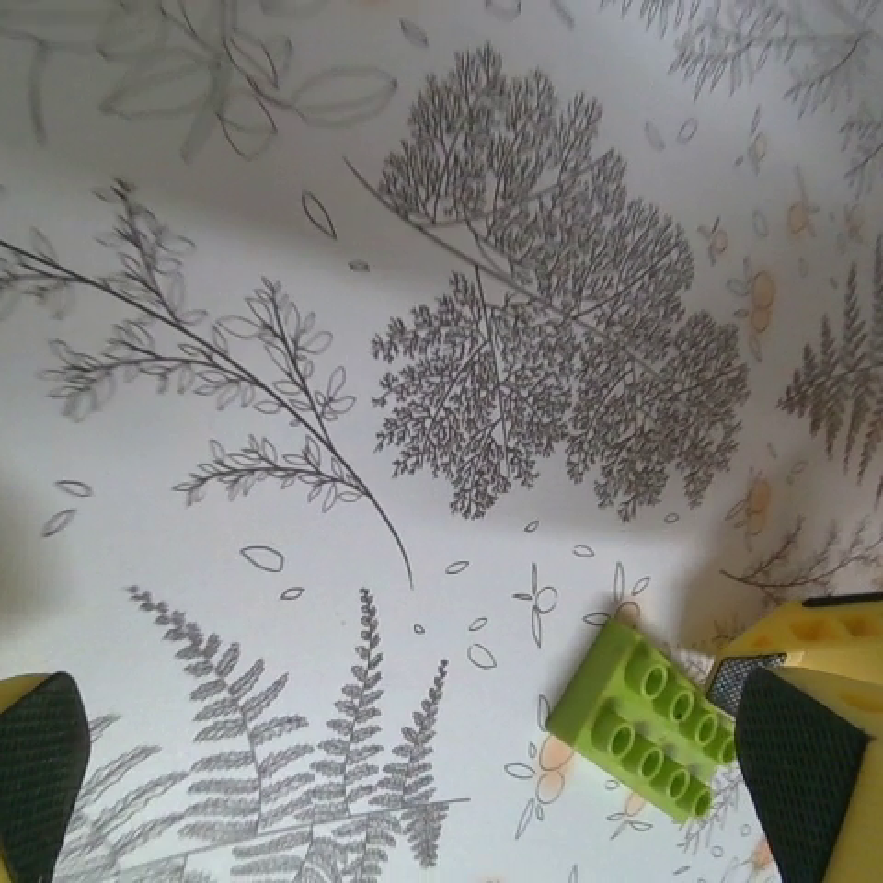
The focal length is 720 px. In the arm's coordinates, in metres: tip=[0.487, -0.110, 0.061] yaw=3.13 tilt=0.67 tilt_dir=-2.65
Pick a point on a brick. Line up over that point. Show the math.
Brick: pixel (646, 720)
Spot straight below the gripper: (275, 608)
Offset right in the picture ≈ 0.094 m
Offset up in the picture ≈ -0.049 m
Picture right, in the arm's axes = (cos(yaw), sin(yaw)) = (cos(3.13), sin(3.13)) = (-1.000, 0.012)
Picture up, in the arm's axes = (-sin(yaw), cos(yaw)) = (-0.012, -1.000)
Move = offset right * picture right + offset up * picture up = 0.094 * (-1.000, 0.012) + (-0.049) * (-0.012, -1.000) = (-0.093, 0.050) m
Target = tip + move = (0.487, -0.110) + (-0.093, 0.050) = (0.394, -0.060) m
Length of the move = sqrt((-0.093)^2 + 0.050^2) = 0.106 m
Lined up already (within 0.02 m)? 0.106 >= 0.02, so no
